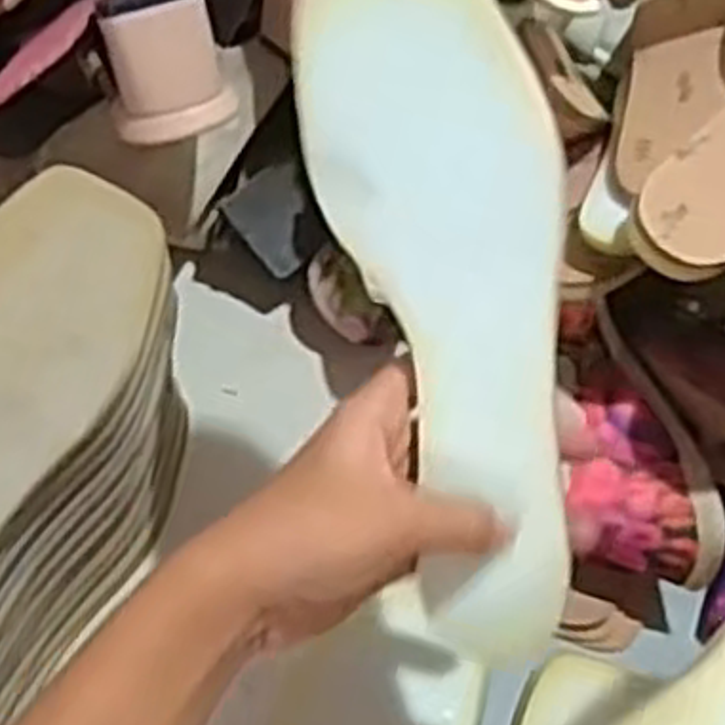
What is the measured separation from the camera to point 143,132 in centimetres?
57.0

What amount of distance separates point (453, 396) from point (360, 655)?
0.637 ft

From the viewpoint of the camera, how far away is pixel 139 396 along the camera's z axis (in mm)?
540

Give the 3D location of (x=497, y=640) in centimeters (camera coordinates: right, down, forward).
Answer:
(4.6, 9.4, 44.3)

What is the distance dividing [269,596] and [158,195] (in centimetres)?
31.3

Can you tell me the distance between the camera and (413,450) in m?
0.45

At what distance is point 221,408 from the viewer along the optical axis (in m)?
0.69

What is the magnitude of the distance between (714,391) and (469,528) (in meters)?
0.25

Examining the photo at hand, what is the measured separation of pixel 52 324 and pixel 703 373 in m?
0.32

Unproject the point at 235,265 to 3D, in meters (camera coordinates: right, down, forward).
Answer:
(-0.074, -0.056, 0.743)

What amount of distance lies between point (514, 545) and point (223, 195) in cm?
31.8

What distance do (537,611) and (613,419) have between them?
19.7 cm

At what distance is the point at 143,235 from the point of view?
530mm

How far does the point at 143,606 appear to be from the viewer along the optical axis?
1.298 feet

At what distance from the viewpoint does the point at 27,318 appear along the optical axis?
0.51m

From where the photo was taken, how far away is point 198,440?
67.8 centimetres

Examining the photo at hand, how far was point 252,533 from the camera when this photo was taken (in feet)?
1.32

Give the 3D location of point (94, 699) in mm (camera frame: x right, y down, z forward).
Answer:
(-79, 99, 385)
